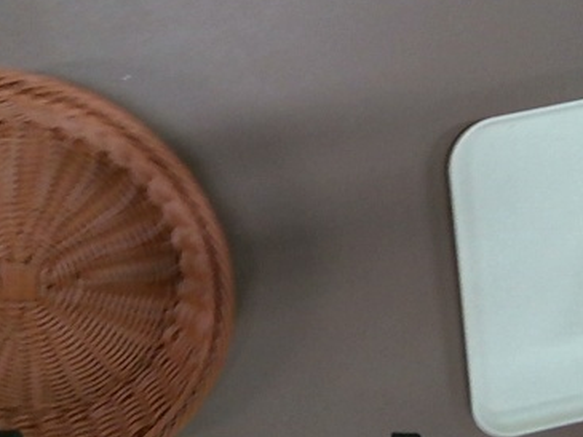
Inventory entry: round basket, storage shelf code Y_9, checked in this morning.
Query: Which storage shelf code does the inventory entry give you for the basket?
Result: The entry gives the shelf code Y_9.
Query: dist the basket at 0,276 to the tray at 558,267?
Result: 41.5 cm
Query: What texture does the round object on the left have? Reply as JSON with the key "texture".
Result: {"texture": "woven wicker"}
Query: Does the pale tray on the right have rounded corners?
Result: Yes, they are rounded.
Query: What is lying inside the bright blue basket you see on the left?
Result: The basket on the left is reddish-brown, not bright blue, and nothing is visible inside the part in view.
